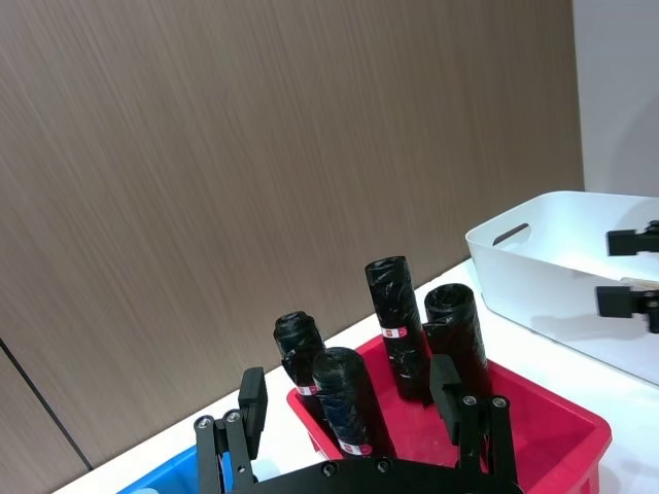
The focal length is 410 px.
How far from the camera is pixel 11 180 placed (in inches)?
16.30

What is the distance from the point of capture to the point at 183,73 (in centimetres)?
47.0

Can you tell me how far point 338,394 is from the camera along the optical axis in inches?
11.12

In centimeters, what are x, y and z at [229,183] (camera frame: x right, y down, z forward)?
(-13.1, -7.3, 51.8)

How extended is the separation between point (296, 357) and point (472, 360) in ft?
0.49

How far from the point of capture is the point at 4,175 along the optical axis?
1.348 ft

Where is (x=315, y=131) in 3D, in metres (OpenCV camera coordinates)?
(-0.022, -0.151, 0.558)

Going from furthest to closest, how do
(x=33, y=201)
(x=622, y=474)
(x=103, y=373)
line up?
1. (x=103, y=373)
2. (x=33, y=201)
3. (x=622, y=474)

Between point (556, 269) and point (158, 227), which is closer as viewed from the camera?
point (556, 269)

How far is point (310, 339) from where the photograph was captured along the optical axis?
14.59 inches

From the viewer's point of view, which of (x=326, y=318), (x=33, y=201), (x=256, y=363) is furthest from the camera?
(x=326, y=318)

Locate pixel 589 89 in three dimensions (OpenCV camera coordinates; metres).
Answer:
(0.484, -0.285, 0.753)

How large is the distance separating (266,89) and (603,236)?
1.672ft

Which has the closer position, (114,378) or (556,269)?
(556,269)

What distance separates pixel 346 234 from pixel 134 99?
1.074ft

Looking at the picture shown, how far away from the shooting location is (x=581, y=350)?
1.472 ft

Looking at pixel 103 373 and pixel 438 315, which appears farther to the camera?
pixel 103 373

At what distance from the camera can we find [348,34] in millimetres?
552

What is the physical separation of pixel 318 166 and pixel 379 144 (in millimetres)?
105

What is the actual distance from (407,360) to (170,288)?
299 millimetres

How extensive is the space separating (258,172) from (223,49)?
15.2 centimetres

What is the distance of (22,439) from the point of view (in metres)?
0.46

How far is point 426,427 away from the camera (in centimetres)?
41.6
